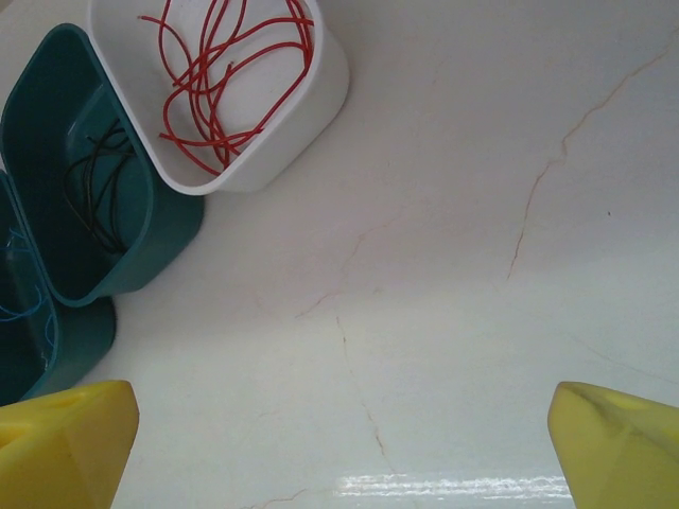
L/R offset from the gripper to the white plastic tray located at column 123, row 39 (cm; count right as positive): -20.0
forward reach from the fingertips to the white plastic tray located at column 123, row 39 (cm): 35.4
